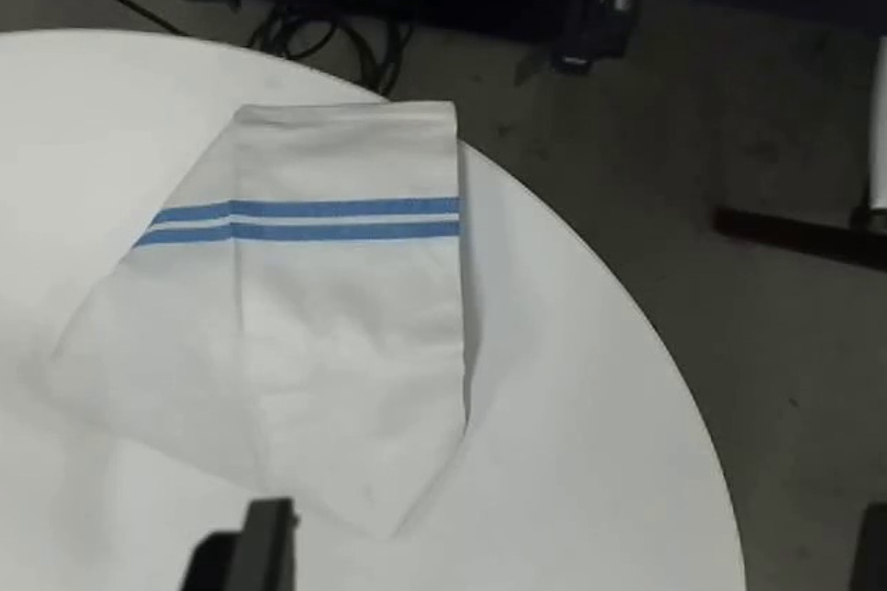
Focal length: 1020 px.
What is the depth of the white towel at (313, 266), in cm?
64.4
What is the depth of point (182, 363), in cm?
65.4
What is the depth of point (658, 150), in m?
1.322
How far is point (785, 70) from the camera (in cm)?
129.6
